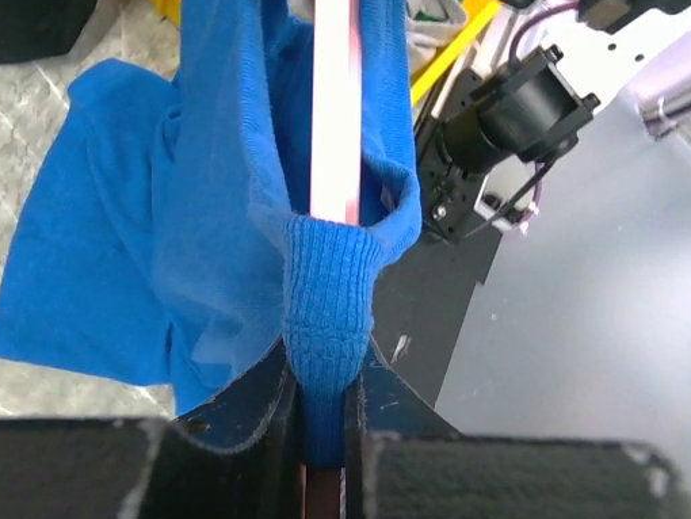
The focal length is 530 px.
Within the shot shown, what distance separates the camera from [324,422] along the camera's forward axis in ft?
0.260

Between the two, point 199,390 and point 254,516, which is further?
point 199,390

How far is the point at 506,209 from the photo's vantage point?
0.474 m

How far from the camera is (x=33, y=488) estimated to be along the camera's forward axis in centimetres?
3.2

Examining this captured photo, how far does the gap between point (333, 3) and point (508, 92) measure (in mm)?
331

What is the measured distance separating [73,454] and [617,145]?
29.51 inches

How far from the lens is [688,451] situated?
1.920ft

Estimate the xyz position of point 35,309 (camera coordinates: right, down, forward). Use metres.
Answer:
(-0.199, 0.032, 0.342)

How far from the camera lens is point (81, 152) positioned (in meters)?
0.372

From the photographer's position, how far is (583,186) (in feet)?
2.024

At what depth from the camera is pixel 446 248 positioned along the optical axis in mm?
501

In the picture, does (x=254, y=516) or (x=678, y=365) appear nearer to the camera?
(x=254, y=516)

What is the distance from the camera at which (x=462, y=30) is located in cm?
50.6

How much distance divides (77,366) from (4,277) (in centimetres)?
7.3

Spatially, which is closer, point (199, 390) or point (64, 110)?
point (199, 390)

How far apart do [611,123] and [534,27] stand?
0.159 metres

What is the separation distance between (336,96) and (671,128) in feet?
2.470

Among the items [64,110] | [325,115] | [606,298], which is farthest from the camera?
[606,298]

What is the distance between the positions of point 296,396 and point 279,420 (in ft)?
0.045

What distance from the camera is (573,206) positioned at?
0.600 m

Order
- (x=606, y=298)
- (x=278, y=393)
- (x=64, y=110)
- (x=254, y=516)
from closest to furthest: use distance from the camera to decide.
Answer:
(x=254, y=516) < (x=278, y=393) < (x=64, y=110) < (x=606, y=298)

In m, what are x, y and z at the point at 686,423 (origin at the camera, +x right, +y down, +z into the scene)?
(0.392, 0.189, 0.594)

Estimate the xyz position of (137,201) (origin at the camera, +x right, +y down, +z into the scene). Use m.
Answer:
(-0.146, -0.041, 0.375)
